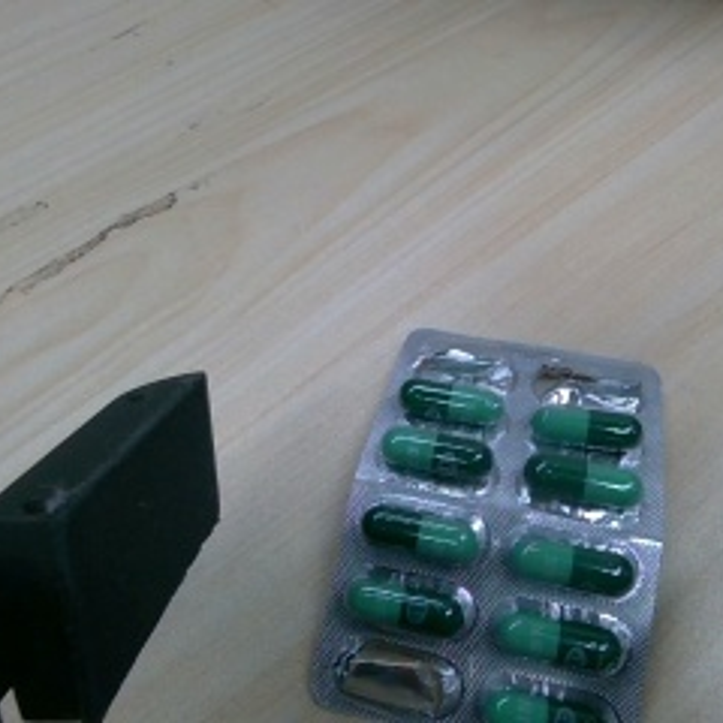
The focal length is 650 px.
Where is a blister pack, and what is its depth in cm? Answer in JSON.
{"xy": [495, 597], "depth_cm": 11.9}
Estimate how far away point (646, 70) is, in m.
0.20
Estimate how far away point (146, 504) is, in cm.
7.7
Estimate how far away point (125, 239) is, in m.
0.18
